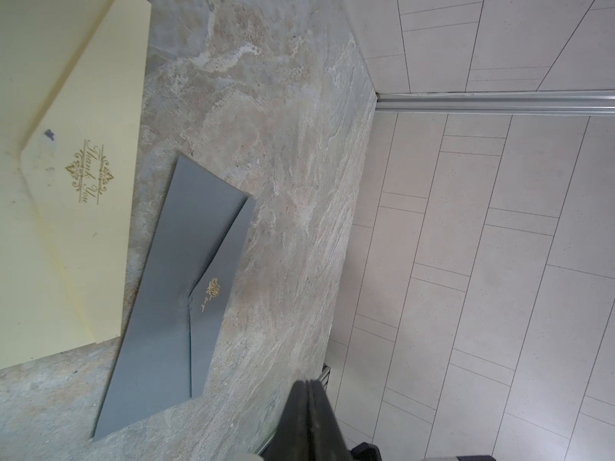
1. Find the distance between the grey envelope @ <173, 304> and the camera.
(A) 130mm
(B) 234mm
(B) 234mm
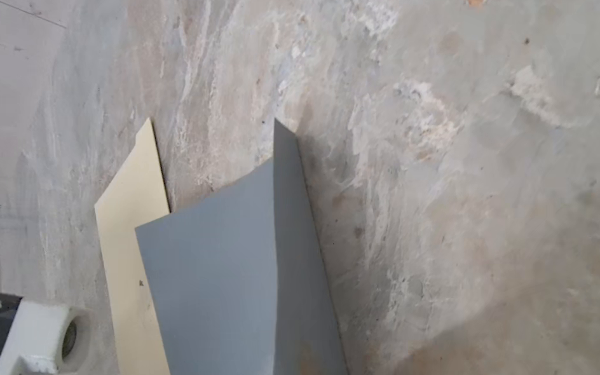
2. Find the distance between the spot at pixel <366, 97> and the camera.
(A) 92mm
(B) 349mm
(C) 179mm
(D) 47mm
(C) 179mm
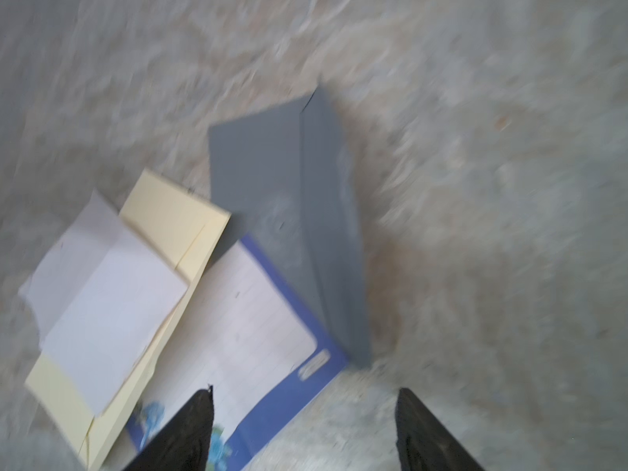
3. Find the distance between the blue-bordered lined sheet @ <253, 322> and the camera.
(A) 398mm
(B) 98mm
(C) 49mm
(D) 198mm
(D) 198mm
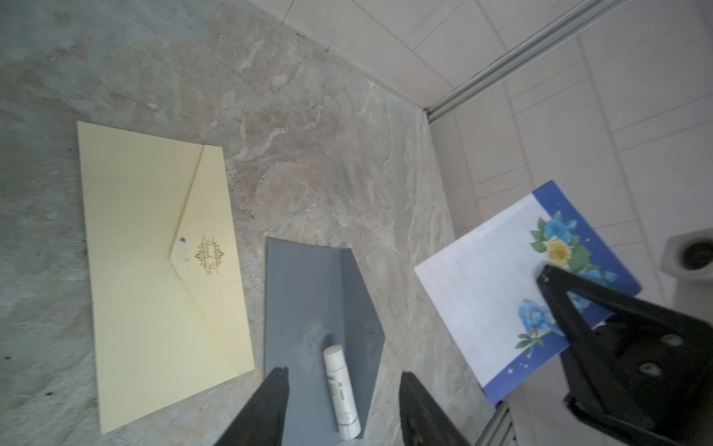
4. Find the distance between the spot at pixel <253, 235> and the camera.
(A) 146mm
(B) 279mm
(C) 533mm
(B) 279mm
